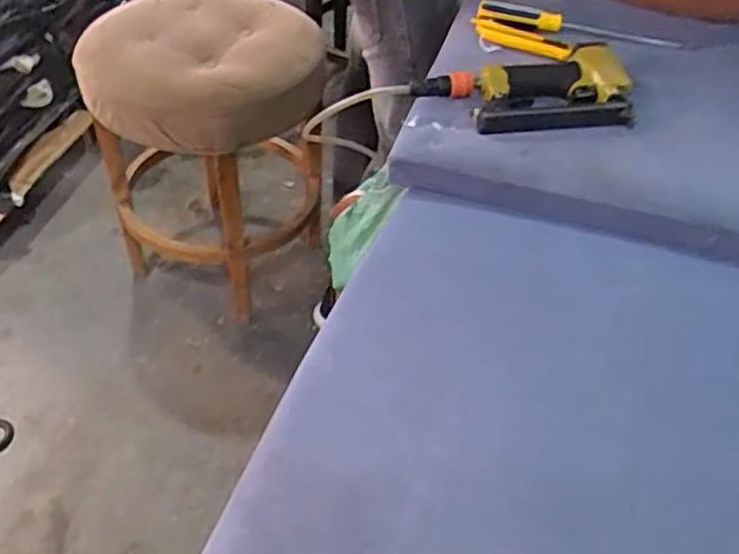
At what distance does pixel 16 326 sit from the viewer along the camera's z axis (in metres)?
1.696

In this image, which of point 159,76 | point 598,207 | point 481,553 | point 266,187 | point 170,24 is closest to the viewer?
point 481,553

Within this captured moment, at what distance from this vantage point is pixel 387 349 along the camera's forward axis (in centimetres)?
63.8

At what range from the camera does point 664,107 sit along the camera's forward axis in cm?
83.1

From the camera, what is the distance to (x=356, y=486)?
0.559m

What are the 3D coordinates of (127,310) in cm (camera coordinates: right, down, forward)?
(-54.6, 7.5, 164.9)

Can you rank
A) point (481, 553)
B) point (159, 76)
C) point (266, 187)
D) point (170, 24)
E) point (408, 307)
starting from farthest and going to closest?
1. point (266, 187)
2. point (170, 24)
3. point (159, 76)
4. point (408, 307)
5. point (481, 553)

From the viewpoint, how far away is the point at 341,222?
3.619 feet

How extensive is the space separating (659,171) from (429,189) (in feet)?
0.788

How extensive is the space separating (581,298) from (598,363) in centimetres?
7.4

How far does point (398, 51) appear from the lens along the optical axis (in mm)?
1126

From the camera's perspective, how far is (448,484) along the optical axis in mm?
562

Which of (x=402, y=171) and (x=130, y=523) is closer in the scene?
(x=402, y=171)

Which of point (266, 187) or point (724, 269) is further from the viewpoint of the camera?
point (266, 187)

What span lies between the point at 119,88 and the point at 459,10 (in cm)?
60.5

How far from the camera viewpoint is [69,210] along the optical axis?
1.882m

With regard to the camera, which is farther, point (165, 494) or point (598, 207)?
point (165, 494)

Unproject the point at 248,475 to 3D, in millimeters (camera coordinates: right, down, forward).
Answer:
(-94, 155, 569)

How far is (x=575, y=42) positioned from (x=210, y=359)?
0.989 metres

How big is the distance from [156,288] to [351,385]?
119.8 cm

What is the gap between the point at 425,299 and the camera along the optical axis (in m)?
0.670

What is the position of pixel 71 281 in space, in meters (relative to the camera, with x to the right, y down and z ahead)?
(-0.705, 0.011, 1.730)

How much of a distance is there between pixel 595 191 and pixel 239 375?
95.2cm
